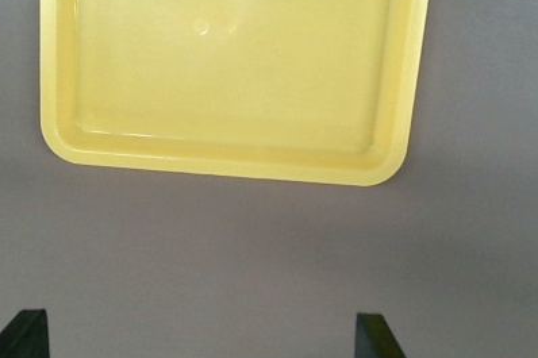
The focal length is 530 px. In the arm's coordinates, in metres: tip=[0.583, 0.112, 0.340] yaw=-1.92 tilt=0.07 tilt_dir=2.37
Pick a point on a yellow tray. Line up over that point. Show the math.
Yellow tray: pixel (233, 14)
Spot straight below the gripper: (236, 134)
Error right in the image ≈ -0.001 m
Error up in the image ≈ 0.111 m
Image right, in the arm's axes = (cos(yaw), sin(yaw)) = (cos(-1.92), sin(-1.92)) = (-0.342, -0.940)
Image up, in the arm's axes = (-sin(yaw), cos(yaw)) = (0.940, -0.342)
Move = error right × image right + error up × image up = -0.001 × (-0.342, -0.940) + 0.111 × (0.940, -0.342) = (0.105, -0.037) m
Goal = tip + move = (0.583, 0.112) + (0.105, -0.037) = (0.688, 0.075) m
Length of the move = √(0.105² + (-0.037)²) = 0.111 m
Lined up already (within 0.02 m)? 0.111 ≥ 0.02, so no
